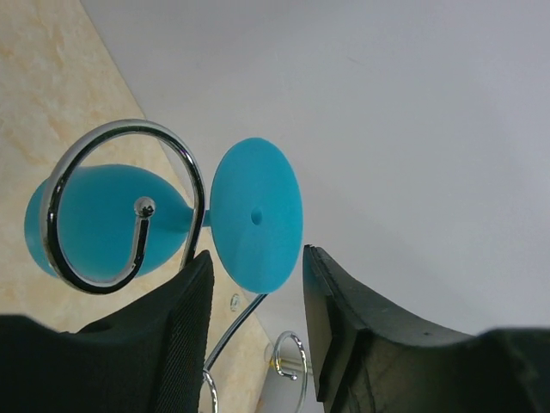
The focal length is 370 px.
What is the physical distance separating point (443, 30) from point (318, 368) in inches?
14.80

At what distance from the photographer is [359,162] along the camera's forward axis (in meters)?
0.520

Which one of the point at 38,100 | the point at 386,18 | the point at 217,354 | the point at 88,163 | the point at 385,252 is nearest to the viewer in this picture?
the point at 386,18

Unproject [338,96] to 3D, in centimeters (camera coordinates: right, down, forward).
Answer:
(7.6, -13.3, 45.5)

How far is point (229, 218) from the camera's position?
165 millimetres

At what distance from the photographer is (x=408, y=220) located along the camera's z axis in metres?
0.575

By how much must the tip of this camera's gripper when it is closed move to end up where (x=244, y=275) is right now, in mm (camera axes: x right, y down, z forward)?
(-9, 12, 18)

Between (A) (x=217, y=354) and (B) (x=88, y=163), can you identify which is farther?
(A) (x=217, y=354)

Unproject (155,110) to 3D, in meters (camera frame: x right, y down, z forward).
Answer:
(-0.181, -0.145, 0.555)

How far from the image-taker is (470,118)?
426mm

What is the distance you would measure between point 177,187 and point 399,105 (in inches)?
15.40

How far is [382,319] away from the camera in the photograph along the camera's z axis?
78 millimetres

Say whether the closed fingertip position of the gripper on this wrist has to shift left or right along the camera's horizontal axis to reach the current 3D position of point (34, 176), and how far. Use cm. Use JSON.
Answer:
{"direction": "left", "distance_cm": 26.8}

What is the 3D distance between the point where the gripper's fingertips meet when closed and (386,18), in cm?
32.9

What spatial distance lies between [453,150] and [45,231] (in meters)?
0.473

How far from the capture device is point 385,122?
1.519 feet

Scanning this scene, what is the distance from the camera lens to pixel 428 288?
0.687 m

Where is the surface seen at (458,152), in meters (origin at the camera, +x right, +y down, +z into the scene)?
(0.226, -0.066, 0.464)

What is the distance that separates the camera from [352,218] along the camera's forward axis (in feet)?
2.002

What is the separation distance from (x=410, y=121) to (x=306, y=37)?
15.9 cm

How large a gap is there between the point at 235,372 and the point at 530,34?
2.769 feet

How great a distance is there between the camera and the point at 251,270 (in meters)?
0.172

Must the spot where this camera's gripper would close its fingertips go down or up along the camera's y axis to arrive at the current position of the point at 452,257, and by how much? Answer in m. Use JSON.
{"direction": "down", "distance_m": 0.063}

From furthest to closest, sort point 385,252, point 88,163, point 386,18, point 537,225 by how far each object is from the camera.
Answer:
point 385,252 → point 537,225 → point 88,163 → point 386,18

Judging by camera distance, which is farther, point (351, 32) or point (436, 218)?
point (436, 218)

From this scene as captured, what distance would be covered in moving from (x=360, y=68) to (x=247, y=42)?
0.136 m

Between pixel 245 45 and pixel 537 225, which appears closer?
pixel 245 45
